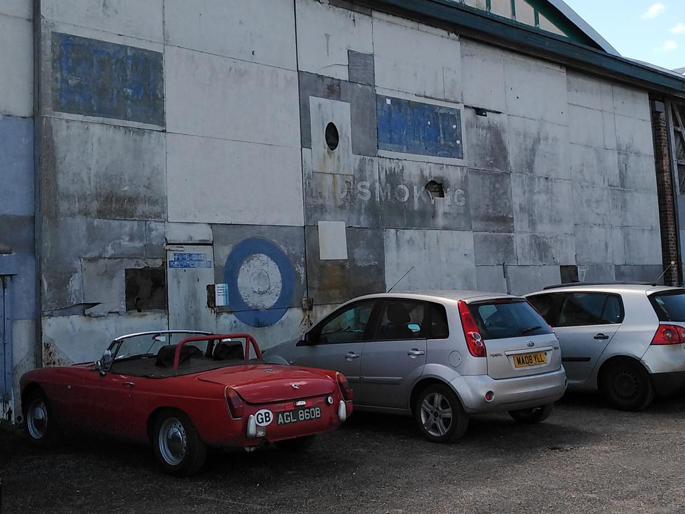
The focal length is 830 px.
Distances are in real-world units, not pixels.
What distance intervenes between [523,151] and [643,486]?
12104 millimetres

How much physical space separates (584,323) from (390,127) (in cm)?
600

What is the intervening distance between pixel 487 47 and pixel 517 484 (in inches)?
493

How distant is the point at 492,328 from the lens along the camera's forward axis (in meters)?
8.66

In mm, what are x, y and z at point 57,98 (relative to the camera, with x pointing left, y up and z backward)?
(3692, 2082, -11063)

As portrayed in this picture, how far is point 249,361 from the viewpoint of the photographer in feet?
26.7

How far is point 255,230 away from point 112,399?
5396mm

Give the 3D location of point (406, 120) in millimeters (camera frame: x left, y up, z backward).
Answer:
(-1219, 2570, -15484)

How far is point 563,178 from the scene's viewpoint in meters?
18.7

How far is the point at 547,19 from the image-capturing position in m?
19.7

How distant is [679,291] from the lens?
34.5ft

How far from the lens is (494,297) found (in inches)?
354

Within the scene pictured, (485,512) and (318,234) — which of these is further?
(318,234)

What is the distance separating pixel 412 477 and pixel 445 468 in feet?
1.49

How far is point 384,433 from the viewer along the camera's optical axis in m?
9.19

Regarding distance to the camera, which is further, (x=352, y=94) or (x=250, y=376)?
(x=352, y=94)

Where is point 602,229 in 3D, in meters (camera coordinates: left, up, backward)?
(-6.30, 0.66, -19.63)

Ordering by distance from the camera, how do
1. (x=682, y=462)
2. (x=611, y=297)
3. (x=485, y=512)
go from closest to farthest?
(x=485, y=512)
(x=682, y=462)
(x=611, y=297)

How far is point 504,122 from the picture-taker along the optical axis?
1746 cm

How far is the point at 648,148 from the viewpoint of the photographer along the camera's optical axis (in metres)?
21.6

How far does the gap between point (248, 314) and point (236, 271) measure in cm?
68

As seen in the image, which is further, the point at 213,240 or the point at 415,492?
the point at 213,240

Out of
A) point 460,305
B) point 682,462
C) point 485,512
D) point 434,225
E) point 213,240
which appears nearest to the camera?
point 485,512
